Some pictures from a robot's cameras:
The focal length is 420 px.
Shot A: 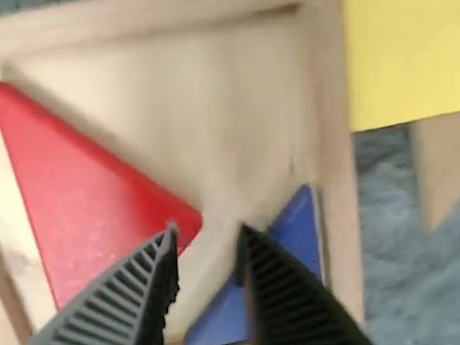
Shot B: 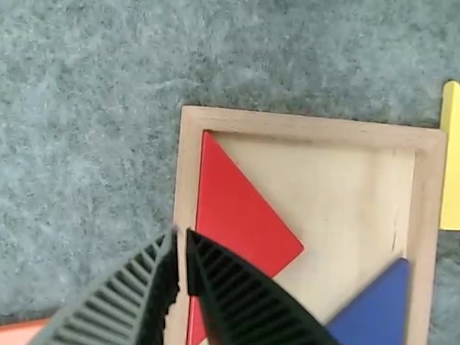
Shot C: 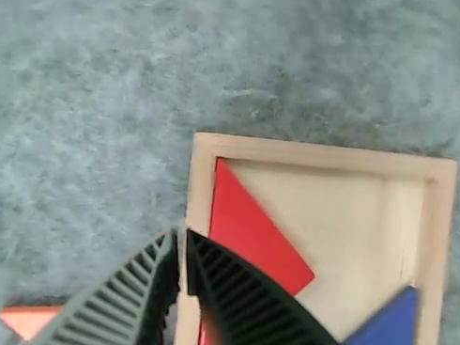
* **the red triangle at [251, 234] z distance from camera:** 18.3 centimetres
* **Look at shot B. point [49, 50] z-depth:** 18.4 centimetres
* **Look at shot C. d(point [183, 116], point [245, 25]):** 5.0 centimetres
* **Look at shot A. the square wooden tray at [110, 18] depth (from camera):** 11.0 centimetres
